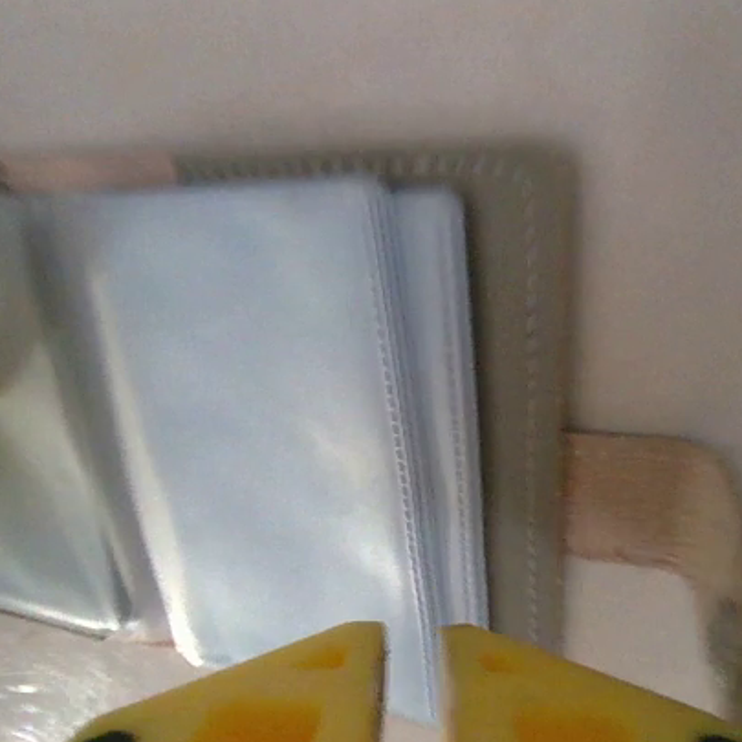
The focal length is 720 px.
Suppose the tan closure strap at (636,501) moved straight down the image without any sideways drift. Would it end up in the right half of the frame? yes
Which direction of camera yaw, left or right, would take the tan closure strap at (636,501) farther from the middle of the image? left
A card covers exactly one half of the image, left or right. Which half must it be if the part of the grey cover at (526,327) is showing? left
